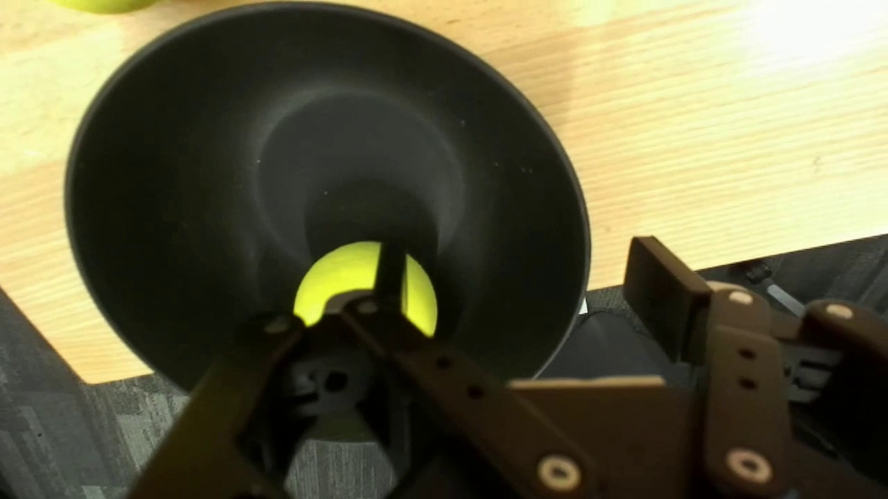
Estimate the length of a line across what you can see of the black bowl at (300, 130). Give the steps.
Actual size ≈ 15.7 cm
Edges: (66, 201), (578, 184)
Apparent size = √((578 - 66)² + (201 - 184)²) = 512 px
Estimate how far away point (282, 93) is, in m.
0.199
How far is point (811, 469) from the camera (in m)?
0.075
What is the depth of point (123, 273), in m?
0.185
